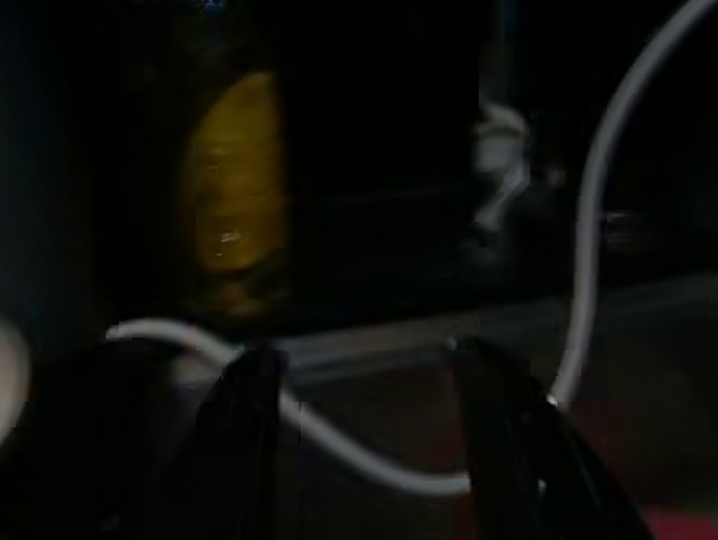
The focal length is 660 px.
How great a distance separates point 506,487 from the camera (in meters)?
0.080

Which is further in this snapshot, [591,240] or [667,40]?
[591,240]

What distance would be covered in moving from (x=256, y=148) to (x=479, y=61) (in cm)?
17.5

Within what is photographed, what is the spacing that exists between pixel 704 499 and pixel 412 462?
0.252 meters

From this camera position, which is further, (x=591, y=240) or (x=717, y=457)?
(x=717, y=457)

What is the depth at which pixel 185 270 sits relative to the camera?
0.444 metres

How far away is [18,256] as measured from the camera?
1.132 feet

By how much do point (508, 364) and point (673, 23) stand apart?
376 mm

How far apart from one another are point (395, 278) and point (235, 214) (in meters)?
0.129

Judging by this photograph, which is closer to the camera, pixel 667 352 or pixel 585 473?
pixel 585 473

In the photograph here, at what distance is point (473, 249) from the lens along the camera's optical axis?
0.507 m

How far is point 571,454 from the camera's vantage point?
0.077 m

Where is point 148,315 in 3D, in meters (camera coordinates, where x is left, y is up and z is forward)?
(0.145, -0.031, 0.439)

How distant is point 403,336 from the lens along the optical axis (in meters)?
0.448

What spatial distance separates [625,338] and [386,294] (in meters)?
0.174

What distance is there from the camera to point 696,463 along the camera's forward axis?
533 mm

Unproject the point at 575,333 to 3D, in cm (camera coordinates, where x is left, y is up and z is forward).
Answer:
(-14.9, -4.4, 46.4)

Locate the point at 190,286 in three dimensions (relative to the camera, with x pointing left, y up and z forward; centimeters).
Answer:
(11.8, -1.2, 44.5)

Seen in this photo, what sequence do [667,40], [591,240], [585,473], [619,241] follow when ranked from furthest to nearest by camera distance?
[619,241] > [591,240] > [667,40] > [585,473]

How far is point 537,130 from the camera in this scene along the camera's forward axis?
1.490 ft

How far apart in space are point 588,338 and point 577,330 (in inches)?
0.52

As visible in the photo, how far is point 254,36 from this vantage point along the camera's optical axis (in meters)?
0.400

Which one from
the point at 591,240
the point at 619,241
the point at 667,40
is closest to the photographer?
the point at 667,40
